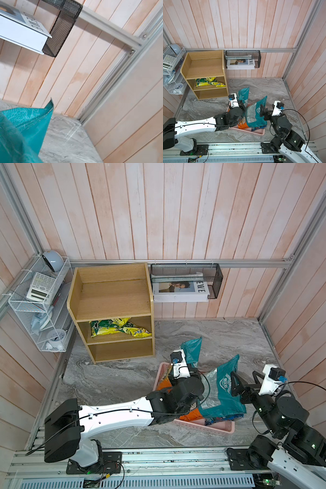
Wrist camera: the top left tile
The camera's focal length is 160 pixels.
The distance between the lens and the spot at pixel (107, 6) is 63.1cm.
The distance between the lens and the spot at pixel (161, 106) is 65.9cm.
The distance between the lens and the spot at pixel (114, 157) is 69.8cm.
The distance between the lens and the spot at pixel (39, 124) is 17.5cm.
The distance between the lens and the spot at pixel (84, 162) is 58.1cm.
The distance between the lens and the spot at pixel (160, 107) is 65.9cm.
